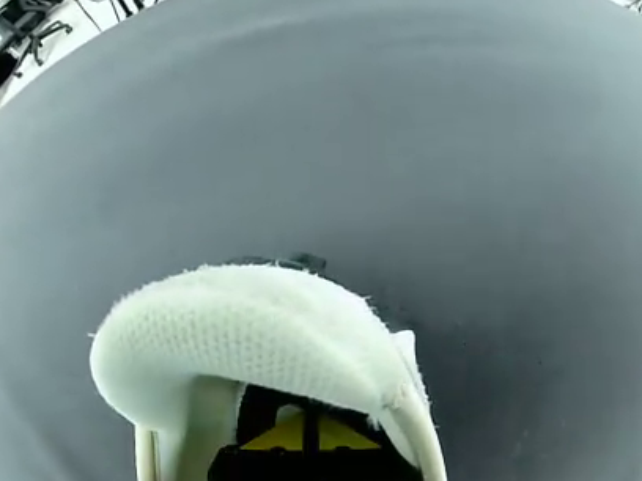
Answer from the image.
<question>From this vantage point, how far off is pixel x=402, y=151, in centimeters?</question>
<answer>16.9 centimeters</answer>
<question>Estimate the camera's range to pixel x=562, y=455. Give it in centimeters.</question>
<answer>11.0 centimeters</answer>
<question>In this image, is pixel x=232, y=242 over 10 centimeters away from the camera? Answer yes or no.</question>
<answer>Yes</answer>
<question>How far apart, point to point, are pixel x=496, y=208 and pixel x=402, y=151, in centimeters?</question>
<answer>5.7 centimeters</answer>
